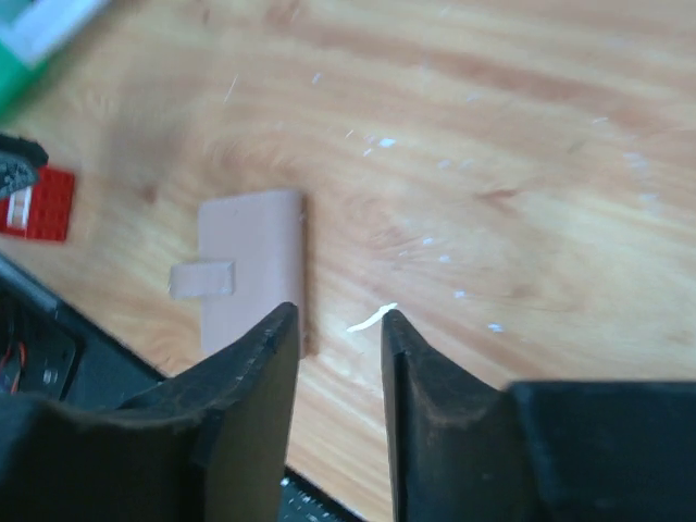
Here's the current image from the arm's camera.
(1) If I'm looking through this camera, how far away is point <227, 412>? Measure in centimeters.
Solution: 7.9 centimeters.
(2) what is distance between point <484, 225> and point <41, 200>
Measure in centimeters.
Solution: 35.1 centimeters.
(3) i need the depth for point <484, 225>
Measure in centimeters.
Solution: 25.6 centimeters.
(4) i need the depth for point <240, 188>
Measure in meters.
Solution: 0.328 meters.
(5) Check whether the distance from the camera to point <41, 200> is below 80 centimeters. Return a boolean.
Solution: True
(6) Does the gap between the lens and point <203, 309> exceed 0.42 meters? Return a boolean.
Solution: False
